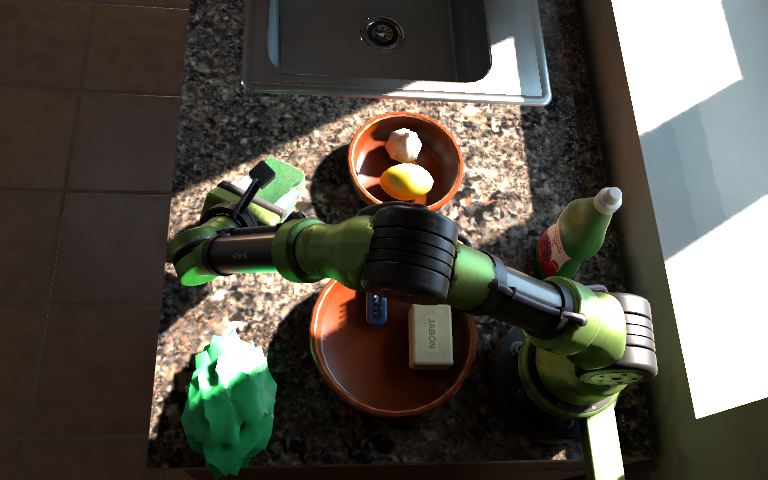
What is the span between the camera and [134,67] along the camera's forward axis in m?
2.193

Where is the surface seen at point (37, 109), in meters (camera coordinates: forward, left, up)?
(2.094, 1.021, 0.385)

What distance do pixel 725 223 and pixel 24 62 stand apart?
79.14 inches

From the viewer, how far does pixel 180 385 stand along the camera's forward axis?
922 millimetres

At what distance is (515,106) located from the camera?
3.825ft

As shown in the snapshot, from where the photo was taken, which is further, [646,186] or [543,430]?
[646,186]

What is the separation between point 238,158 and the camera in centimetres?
106.2

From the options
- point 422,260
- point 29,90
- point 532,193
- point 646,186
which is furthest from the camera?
point 29,90

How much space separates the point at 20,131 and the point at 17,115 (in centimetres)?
5.6

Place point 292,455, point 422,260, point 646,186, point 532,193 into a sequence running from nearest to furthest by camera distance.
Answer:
point 422,260 → point 292,455 → point 646,186 → point 532,193

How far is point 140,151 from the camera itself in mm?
2083

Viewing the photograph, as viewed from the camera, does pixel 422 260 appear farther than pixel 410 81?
No

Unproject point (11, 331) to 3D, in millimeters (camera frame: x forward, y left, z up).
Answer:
(1834, 962, -236)

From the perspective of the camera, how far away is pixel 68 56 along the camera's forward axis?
2.178m

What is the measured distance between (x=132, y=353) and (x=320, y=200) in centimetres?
103.9

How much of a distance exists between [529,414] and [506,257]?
0.793 ft

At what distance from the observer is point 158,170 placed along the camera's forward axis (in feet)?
6.780

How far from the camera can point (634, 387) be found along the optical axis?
1.001 m

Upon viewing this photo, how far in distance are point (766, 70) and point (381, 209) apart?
85.0 cm

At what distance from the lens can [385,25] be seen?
140.8 centimetres

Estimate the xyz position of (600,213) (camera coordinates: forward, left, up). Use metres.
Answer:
(0.884, -0.269, 0.033)

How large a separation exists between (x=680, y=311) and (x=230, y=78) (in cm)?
74.5

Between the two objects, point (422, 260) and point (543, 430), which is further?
point (543, 430)
